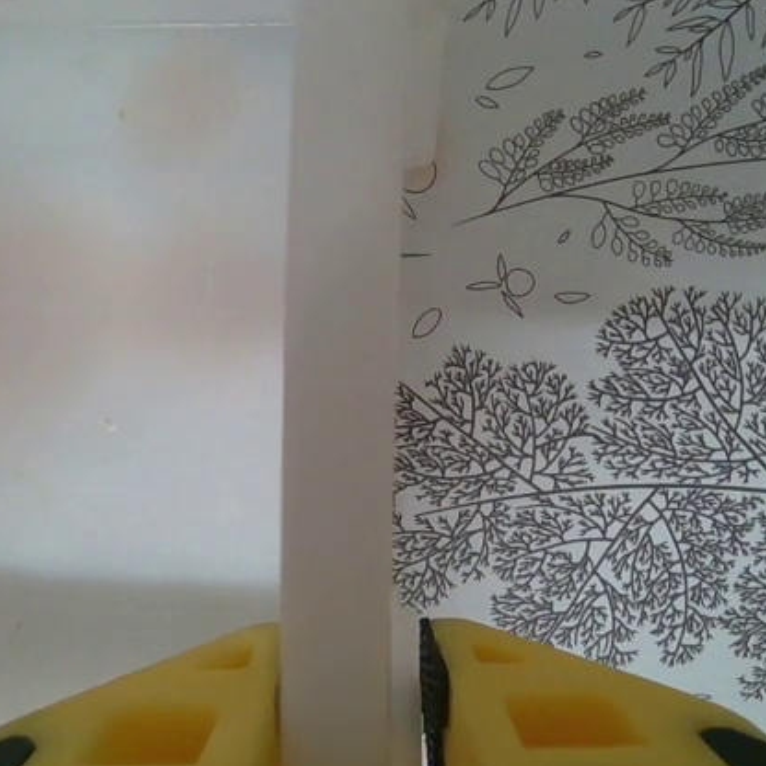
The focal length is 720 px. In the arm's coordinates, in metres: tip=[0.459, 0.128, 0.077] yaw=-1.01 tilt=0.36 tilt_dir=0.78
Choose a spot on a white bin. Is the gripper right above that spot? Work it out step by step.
White bin: at (345, 306)
Where the gripper would land: (362, 652)
Gap right in the image ≈ 0.001 m
Gap up in the image ≈ 0.044 m
Image right, in the arm's axes = (cos(yaw), sin(yaw)) = (cos(-1.01), sin(-1.01)) = (0.532, -0.847)
Image up, in the arm's axes = (-sin(yaw), cos(yaw)) = (0.847, 0.532)
Move = gap right × image right + gap up × image up = 0.001 × (0.532, -0.847) + 0.044 × (0.847, 0.532) = (0.038, 0.023) m
Goal = tip + move = (0.459, 0.128) + (0.038, 0.023) = (0.497, 0.151) m
Length of the move = √(0.038² + 0.023²) = 0.044 m
Lined up (within 0.02 m)? 0.044 ≥ 0.02, so no
